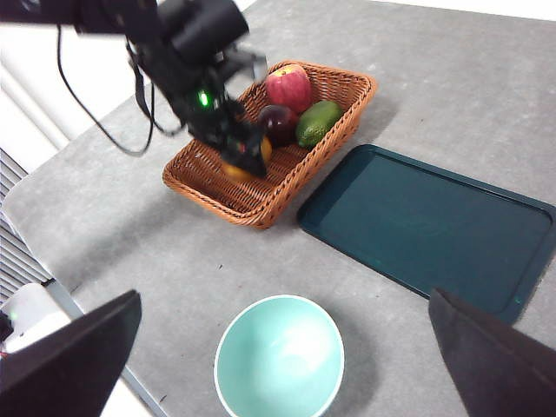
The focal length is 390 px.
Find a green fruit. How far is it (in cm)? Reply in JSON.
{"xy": [316, 121], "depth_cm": 52.8}
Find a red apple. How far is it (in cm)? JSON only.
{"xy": [292, 84], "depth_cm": 57.3}
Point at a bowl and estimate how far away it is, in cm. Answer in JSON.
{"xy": [278, 356], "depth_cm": 40.5}
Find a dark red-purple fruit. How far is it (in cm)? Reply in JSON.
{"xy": [278, 121], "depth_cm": 54.4}
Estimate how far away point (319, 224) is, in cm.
49.1
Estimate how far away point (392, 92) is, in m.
0.62
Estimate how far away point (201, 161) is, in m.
0.58
